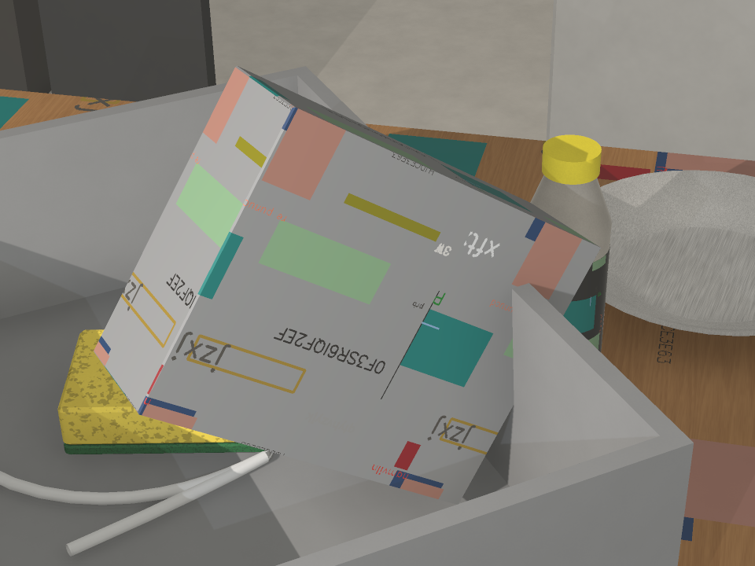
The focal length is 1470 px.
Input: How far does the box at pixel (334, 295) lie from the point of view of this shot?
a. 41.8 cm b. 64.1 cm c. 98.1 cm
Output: b.
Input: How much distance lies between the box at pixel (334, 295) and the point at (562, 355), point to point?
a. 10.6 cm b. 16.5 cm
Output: a.
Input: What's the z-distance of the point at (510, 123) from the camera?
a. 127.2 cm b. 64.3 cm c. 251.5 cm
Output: c.
